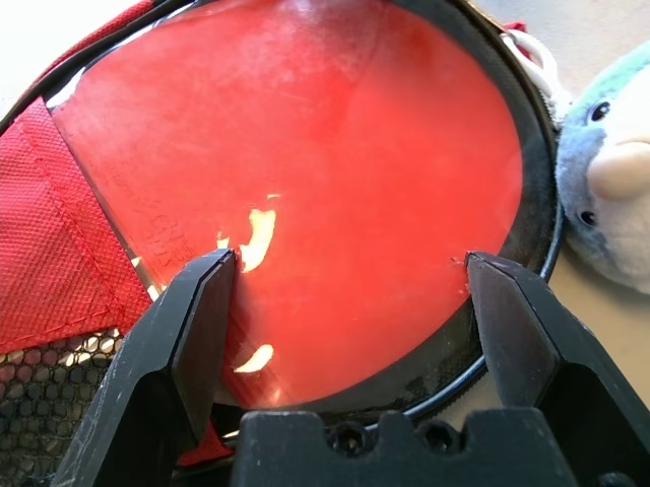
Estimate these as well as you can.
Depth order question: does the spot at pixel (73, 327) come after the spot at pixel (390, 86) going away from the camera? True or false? false
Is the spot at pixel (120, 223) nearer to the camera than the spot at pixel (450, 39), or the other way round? the spot at pixel (120, 223)
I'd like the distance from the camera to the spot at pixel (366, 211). 5.3 inches
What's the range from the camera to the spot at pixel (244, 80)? 5.8 inches
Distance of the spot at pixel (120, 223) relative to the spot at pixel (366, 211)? 3.1 inches
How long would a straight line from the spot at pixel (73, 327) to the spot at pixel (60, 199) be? 1.6 inches
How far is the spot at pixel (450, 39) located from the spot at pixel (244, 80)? 3.4 inches
